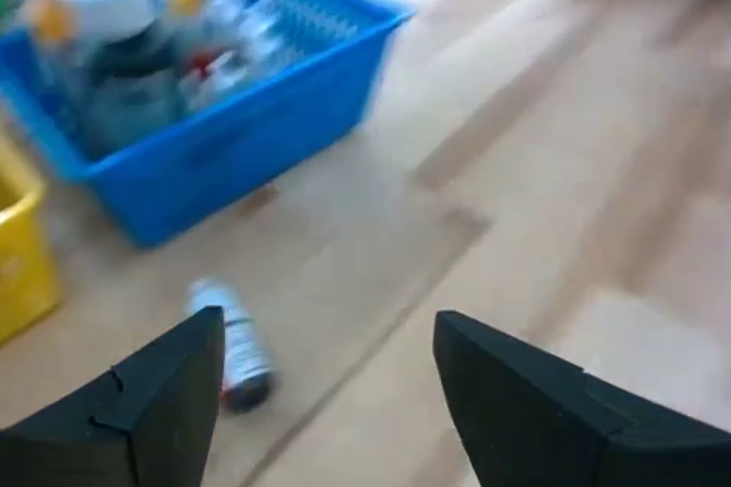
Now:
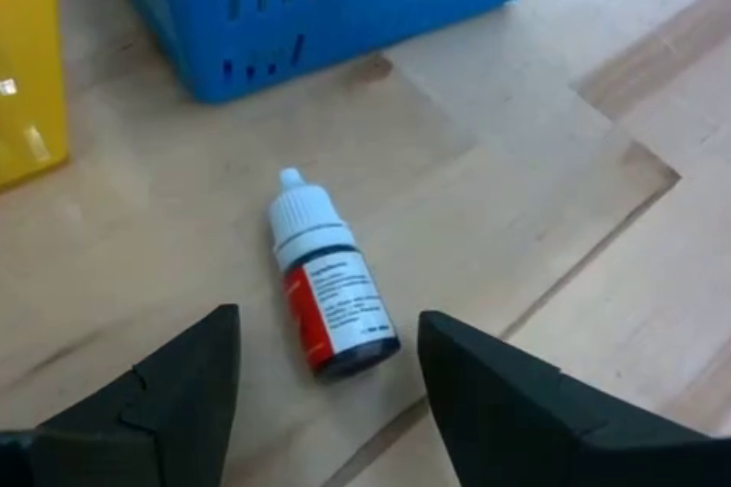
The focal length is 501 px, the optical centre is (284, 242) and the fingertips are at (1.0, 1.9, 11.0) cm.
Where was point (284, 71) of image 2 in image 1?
[199, 214]
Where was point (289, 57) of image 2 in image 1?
[201, 204]
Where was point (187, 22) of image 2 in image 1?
[127, 199]
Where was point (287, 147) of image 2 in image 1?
[204, 265]
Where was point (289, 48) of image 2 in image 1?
[200, 198]
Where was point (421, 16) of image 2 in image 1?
[289, 155]
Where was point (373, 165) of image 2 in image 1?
[264, 263]
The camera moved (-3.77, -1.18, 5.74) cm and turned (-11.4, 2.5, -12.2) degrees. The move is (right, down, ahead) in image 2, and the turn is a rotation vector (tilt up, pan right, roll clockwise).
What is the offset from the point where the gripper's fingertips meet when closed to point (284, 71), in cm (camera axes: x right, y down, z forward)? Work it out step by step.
Match in image 1: (199, 214)
Lens distortion: small
Without the rotation = (199, 214) rotated by (11.4, -2.5, 12.2) degrees = (192, 91)
Disparity in x = 192 − 284 = -92 px
Pixels from centre = 192 − 284 = -92 px
Depth = (focal length × move right − pixels from centre × move ahead) / disparity = (501 × (-3.77) − (-92) × 5.74) / (-92) = (-1888.77 − (-528.08)) / (-92) = -1360.69 / (-92) = 14.8 cm
Right of the camera = (x − centre x) × depth / focal length = (284 − 284) × 14.8 / 501 = 0.0 cm
Down from the camera = (y − centre y) × depth / focal length = (71 − 242) × 14.8 / 501 = -5.1 cm
Offset = (right, down, depth) − fingertips = (0.0, -5.1, 14.8) − (1.0, 1.9, 11.0) = (-1.0, -7.0, 3.8) cm
Between the fingers? no
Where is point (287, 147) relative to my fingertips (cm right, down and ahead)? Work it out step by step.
Match in image 1: (204, 265)
Lens distortion: small
Without the rotation = (204, 265) rotated by (11.4, -2.5, 12.2) degrees = (188, 145)
Disparity in x = 188 − 287 = -99 px
Pixels from centre = 188 − 284 = -96 px
Depth = (focal length × move right − pixels from centre × move ahead) / disparity = (501 × (-3.77) − (-96) × 5.74) / (-99) = (-1888.77 − (-551.04)) / (-99) = -1337.73 / (-99) = 13.5 cm
Right of the camera = (x − centre x) × depth / focal length = (287 − 284) × 13.5 / 501 = 0.1 cm
Down from the camera = (y − centre y) × depth / focal length = (147 − 242) × 13.5 / 501 = -2.6 cm
Offset = (right, down, depth) − fingertips = (0.1, -2.6, 13.5) − (1.0, 1.9, 11.0) = (-0.9, -4.5, 2.5) cm
Between the fingers? no
